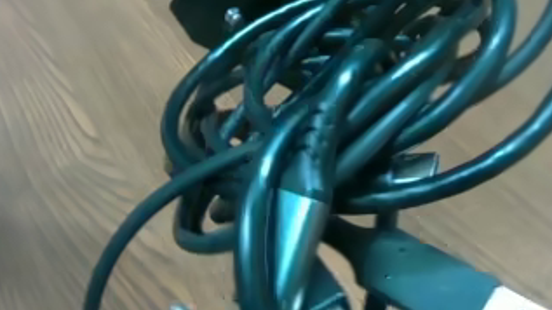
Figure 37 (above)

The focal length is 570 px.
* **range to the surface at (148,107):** 0.666 m
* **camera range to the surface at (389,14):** 0.158 m
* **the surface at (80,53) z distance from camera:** 0.740 m
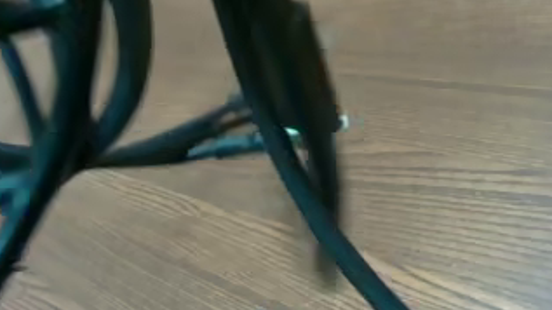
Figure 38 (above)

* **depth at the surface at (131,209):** 0.704 m
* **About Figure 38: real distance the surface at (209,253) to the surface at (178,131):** 0.224 m
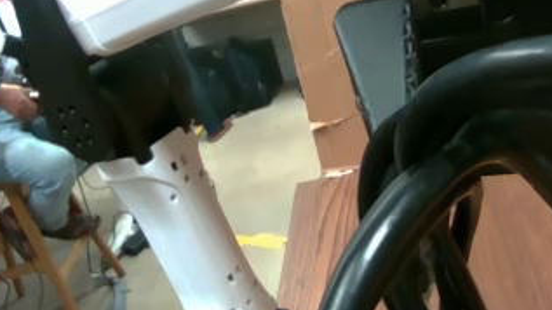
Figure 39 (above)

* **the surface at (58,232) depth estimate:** 2.103 m
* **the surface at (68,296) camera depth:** 2.094 m
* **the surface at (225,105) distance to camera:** 3.756 m
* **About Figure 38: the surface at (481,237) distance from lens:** 0.465 m
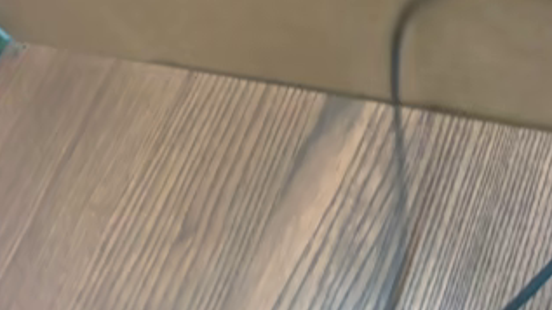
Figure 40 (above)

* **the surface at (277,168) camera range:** 0.367 m
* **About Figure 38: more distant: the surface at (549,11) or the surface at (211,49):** the surface at (211,49)
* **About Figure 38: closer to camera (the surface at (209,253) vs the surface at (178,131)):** the surface at (209,253)
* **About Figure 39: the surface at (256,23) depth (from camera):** 3.771 m
